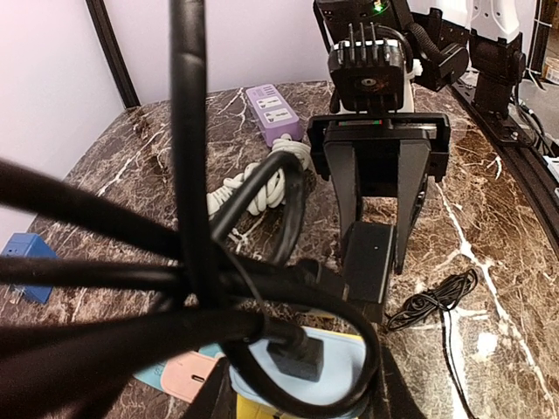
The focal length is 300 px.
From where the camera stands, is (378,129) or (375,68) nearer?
(375,68)

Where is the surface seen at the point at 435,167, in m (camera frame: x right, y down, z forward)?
(0.118, -0.031, 0.193)

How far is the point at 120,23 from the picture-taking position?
0.56m

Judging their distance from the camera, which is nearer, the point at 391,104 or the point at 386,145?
the point at 391,104

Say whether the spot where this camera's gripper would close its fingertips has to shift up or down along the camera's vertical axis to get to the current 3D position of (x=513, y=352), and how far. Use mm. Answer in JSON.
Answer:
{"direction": "down", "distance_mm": 59}

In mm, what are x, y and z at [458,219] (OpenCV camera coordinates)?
(192, 9, 267)

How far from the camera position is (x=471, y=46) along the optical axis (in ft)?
1.08

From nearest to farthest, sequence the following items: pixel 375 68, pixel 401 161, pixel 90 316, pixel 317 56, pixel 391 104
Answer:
1. pixel 375 68
2. pixel 391 104
3. pixel 401 161
4. pixel 90 316
5. pixel 317 56

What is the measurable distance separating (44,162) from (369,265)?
57.5 cm

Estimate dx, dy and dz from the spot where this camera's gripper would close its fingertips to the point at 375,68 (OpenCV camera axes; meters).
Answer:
(0.044, -0.118, 0.027)

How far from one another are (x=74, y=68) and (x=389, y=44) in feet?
2.16

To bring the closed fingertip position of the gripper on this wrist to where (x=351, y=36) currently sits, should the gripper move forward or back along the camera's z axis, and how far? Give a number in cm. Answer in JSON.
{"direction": "forward", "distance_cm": 2.9}

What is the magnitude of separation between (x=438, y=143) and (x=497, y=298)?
0.484 ft

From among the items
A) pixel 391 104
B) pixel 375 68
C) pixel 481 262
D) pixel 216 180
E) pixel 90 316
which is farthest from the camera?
pixel 216 180

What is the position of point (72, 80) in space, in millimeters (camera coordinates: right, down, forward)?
(-426, -278, 502)

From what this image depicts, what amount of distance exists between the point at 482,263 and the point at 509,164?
185mm

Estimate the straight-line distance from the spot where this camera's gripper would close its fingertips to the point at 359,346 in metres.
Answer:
0.03

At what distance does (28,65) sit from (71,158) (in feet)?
0.70

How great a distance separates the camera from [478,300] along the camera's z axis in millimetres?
205

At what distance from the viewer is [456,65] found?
0.712 feet

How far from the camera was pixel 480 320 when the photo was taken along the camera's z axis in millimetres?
193

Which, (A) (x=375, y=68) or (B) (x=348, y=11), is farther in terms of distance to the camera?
(B) (x=348, y=11)

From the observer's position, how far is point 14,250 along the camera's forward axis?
24.9 cm

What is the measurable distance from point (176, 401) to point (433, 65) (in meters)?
0.34

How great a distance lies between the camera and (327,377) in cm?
7.9

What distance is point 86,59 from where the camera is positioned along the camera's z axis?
1.741 feet

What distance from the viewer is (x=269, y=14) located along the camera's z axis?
53.2 cm
